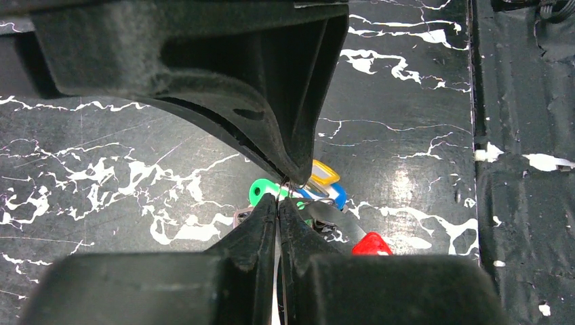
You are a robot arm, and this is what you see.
1. Depth order question: does point column 430, row 175 come after point column 285, row 24 going away from the camera?
A) Yes B) No
A) Yes
2. Point column 512, row 179 — depth?
A) 18.9 centimeters B) 9.3 centimeters C) 78.1 centimeters D) 38.4 centimeters
A) 18.9 centimeters
3. How far away from the viewer does point column 140, row 82 sit?
A) 4.0 centimeters B) 7.5 centimeters C) 2.2 centimeters
A) 4.0 centimeters
